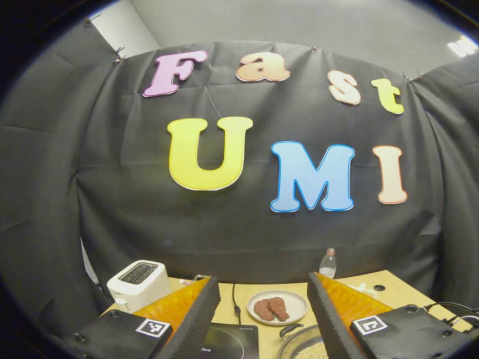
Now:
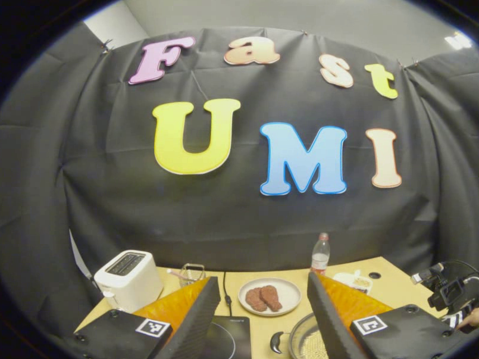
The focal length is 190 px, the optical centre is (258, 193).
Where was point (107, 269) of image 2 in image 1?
[120, 277]
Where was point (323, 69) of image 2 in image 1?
[332, 86]
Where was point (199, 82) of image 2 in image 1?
[212, 98]
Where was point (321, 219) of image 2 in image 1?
[329, 235]
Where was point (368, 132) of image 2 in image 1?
[375, 149]
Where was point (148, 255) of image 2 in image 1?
[161, 265]
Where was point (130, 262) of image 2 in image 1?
[143, 271]
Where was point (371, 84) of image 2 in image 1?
[378, 100]
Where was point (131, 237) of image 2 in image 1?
[144, 248]
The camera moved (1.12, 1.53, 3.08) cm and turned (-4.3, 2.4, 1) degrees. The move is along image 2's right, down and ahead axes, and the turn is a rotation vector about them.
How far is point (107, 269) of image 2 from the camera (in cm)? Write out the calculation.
Same point in image 1: (120, 277)
Lens distortion: too large to triangulate
Depth ≈ 38.6 cm
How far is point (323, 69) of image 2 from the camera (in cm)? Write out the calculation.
Same point in image 1: (332, 86)
Lens distortion: too large to triangulate
Depth ≈ 66.7 cm
